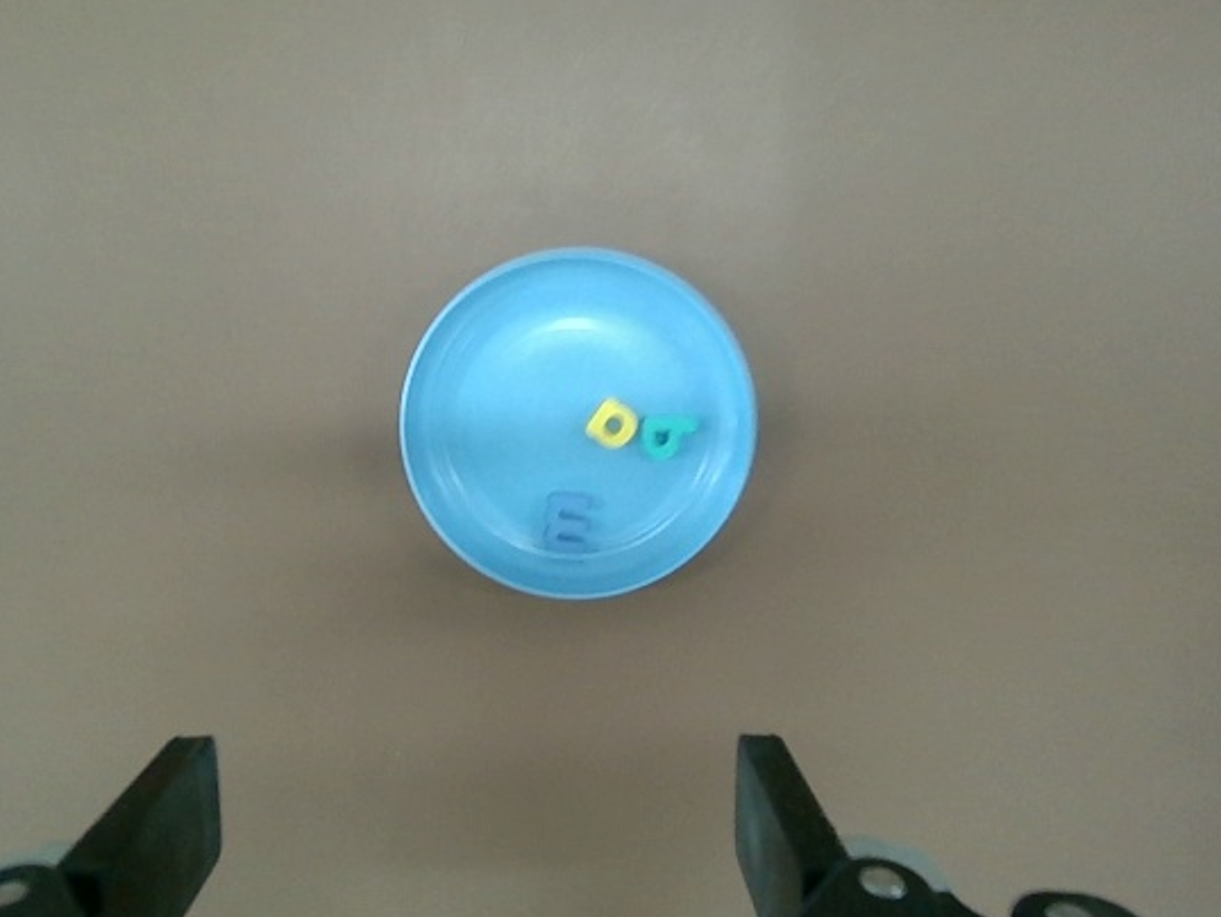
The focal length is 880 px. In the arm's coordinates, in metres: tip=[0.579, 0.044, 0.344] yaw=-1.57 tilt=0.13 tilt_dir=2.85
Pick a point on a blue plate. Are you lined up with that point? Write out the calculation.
Blue plate: at (577, 425)
Spot straight below the gripper: (540, 402)
Error right in the image ≈ 0.021 m
Error up in the image ≈ -0.014 m
Image right, in the arm's axes = (cos(yaw), sin(yaw)) = (cos(-1.57), sin(-1.57)) = (0.001, -1.000)
Image up, in the arm's axes = (-sin(yaw), cos(yaw)) = (1.000, 0.001)
Move = error right * image right + error up * image up = 0.021 * (0.001, -1.000) + (-0.014) * (1.000, 0.001) = (-0.014, -0.021) m
Goal = tip + move = (0.579, 0.044) + (-0.014, -0.021) = (0.565, 0.023) m
Length of the move = sqrt((-0.014)^2 + (-0.021)^2) = 0.025 m
Lined up (within 0.02 m)? 0.025 >= 0.02, so no
